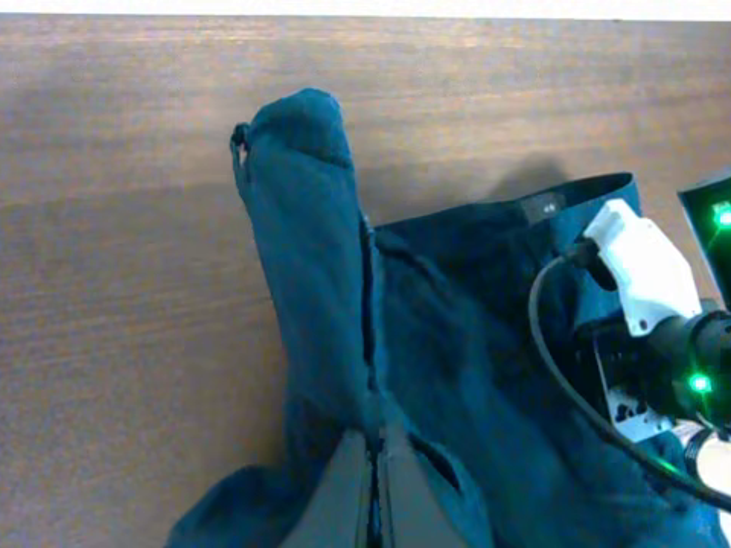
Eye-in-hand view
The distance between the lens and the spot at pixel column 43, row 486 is 28.0 cm.
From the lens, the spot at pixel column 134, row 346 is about 31.3 cm away.
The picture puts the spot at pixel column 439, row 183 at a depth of 40.2 cm.
